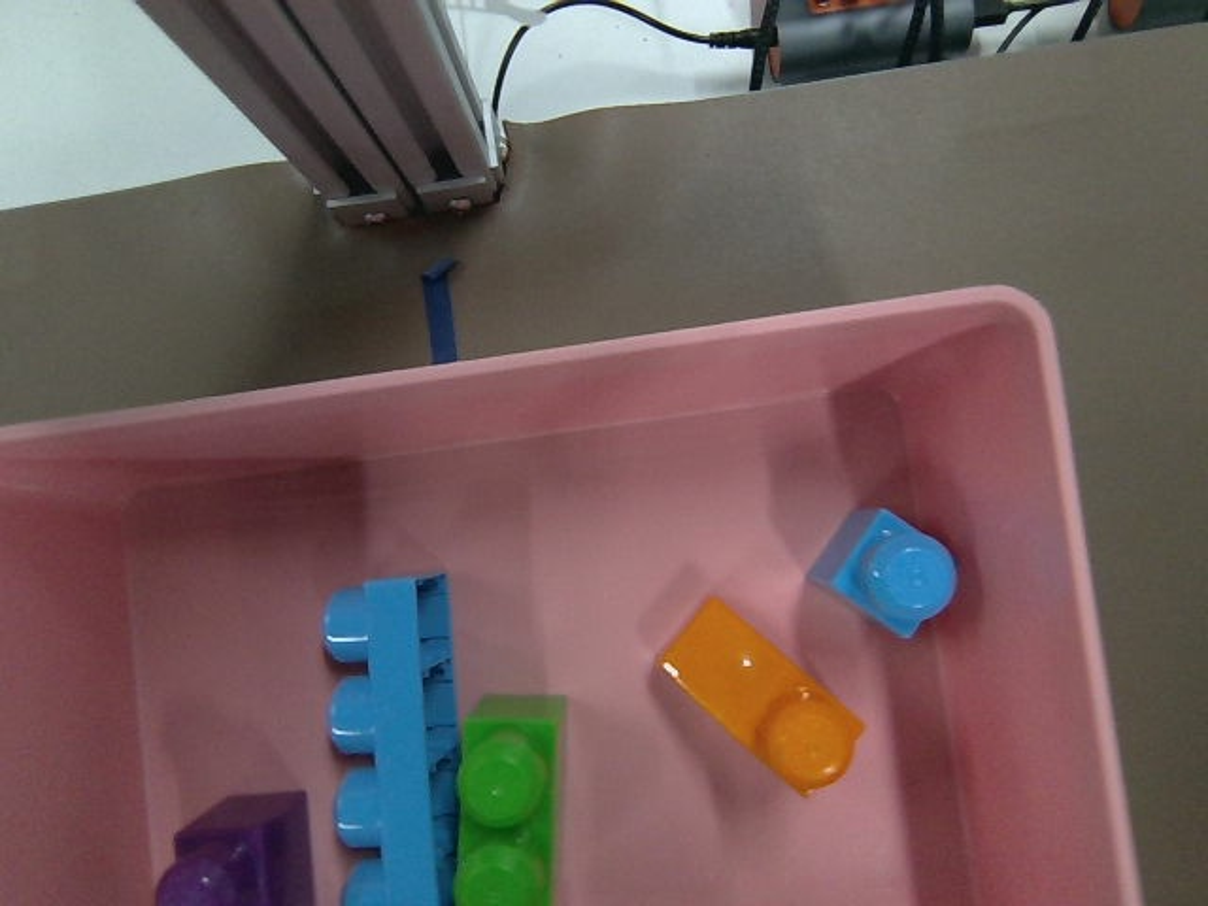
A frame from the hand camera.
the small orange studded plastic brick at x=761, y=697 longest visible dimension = 6.8 cm
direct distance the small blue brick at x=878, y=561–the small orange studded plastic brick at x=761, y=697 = 5.9 cm
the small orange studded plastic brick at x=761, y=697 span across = 3.1 cm
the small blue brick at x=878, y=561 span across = 3.3 cm
